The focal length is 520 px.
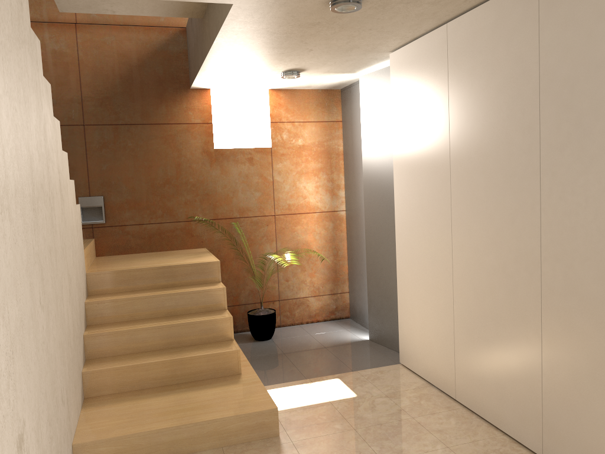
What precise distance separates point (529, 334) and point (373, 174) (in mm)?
2317

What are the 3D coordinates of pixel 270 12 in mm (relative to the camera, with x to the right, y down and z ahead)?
(-181, -1225, 2996)

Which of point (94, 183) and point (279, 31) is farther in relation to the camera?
point (94, 183)

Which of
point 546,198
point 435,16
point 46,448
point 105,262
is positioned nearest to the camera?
point 46,448

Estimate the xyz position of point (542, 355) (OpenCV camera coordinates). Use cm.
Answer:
(125, 67, 273)

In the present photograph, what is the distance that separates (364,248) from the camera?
5353 mm

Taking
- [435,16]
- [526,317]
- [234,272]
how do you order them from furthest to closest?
[234,272]
[435,16]
[526,317]

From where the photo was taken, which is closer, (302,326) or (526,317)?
(526,317)

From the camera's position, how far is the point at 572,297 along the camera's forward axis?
250 cm

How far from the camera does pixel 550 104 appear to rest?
255cm

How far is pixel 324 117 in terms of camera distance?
564 cm

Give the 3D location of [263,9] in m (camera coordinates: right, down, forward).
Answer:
(-0.22, -1.22, 2.94)

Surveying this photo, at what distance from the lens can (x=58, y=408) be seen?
98.7 inches

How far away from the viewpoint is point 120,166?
5.06 meters

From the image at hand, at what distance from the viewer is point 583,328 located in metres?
2.45

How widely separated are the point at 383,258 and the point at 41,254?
3.06 meters

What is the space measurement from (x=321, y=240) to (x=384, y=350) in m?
1.49

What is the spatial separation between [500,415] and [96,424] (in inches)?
93.4

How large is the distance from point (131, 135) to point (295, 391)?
2904mm

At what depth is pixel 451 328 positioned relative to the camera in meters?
3.53

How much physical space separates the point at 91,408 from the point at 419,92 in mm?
3025

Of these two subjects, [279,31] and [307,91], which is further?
[307,91]

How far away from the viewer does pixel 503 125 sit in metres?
2.88
